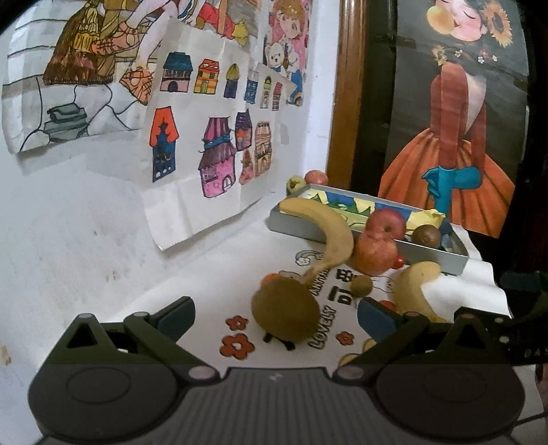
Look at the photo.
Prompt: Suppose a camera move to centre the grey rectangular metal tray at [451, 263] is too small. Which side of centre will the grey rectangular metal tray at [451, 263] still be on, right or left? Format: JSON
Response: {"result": "right"}

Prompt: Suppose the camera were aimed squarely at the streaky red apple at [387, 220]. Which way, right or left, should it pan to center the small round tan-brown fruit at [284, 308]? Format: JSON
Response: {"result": "left"}

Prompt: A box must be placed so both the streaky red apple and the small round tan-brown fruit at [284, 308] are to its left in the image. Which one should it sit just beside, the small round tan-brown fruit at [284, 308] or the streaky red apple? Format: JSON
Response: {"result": "the streaky red apple"}

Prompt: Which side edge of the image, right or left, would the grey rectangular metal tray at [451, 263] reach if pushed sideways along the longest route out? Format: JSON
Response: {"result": "left"}

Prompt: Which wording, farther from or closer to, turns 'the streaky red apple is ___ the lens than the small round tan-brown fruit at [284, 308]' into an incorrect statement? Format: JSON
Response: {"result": "closer to"}

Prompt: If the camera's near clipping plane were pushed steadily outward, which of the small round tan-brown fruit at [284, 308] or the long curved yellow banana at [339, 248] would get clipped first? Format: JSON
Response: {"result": "the small round tan-brown fruit"}

